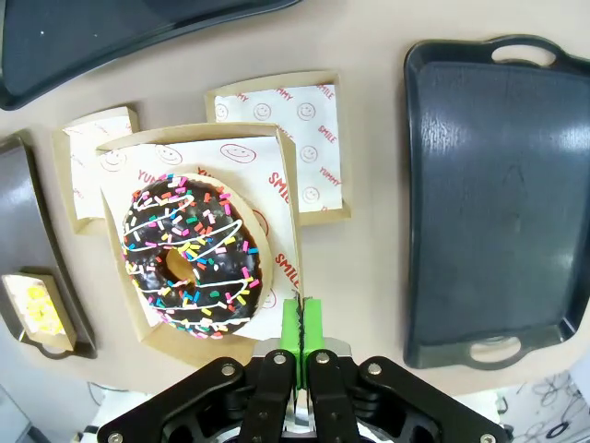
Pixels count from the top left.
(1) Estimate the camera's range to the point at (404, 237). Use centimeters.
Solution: 36.1 centimeters.
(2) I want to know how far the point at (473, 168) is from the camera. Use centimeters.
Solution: 32.0 centimeters.
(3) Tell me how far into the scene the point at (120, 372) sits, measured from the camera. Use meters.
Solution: 0.508 meters.
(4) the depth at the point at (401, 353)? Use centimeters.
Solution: 42.3 centimeters.
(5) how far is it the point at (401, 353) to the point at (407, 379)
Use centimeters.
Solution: 37.3 centimeters.
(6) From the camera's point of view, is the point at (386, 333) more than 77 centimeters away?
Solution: No.
